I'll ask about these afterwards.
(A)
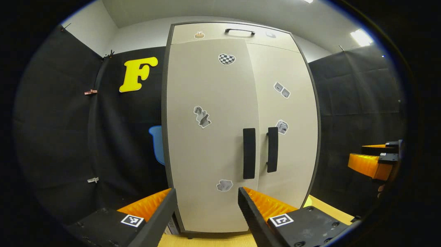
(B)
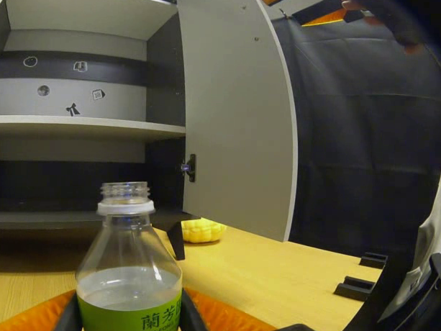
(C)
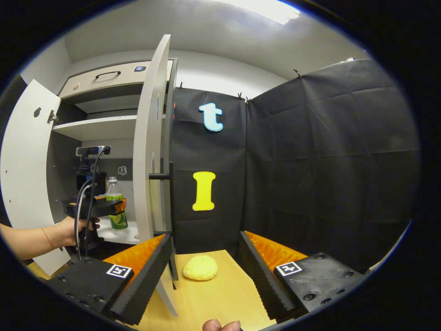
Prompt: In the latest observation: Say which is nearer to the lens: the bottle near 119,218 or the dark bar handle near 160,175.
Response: dark bar handle

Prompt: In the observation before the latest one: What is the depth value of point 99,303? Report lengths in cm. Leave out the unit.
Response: 8.1

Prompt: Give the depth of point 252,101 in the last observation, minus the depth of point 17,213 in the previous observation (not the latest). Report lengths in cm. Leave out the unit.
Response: 96.2

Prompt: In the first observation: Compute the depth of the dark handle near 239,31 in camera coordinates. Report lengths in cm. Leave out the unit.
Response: 38.3

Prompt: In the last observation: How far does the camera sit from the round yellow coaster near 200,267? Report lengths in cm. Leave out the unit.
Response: 52.2

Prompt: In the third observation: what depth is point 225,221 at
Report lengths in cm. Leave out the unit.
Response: 109.5

